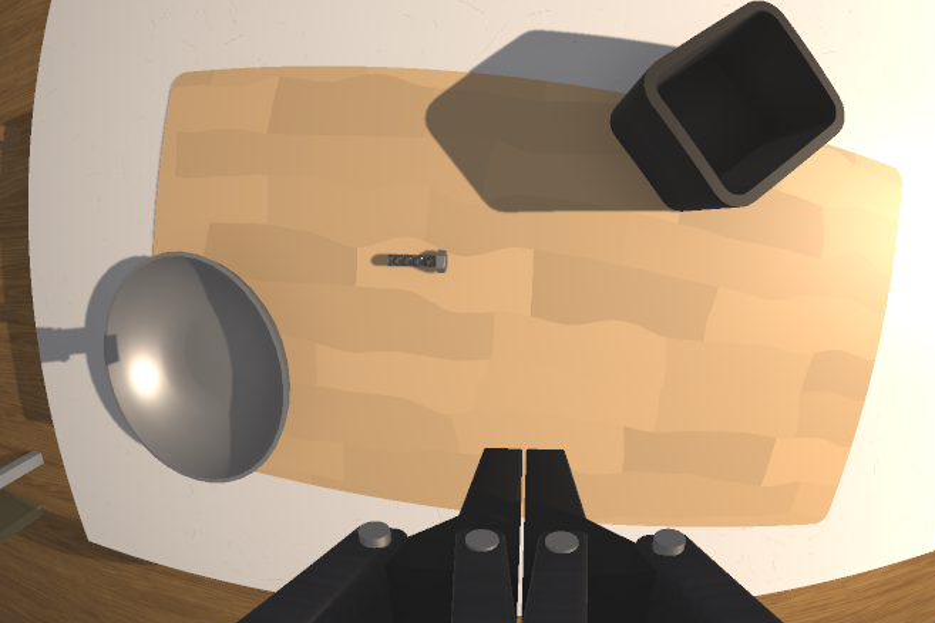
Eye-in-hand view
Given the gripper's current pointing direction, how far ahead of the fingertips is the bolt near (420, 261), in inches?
8.5 inches
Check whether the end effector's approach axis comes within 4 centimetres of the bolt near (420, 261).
no
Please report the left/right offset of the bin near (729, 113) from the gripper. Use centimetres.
13.5 centimetres right
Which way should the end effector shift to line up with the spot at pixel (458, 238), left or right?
left
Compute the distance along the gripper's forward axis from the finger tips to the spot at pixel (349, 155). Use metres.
0.224 metres
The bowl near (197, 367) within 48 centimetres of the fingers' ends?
yes
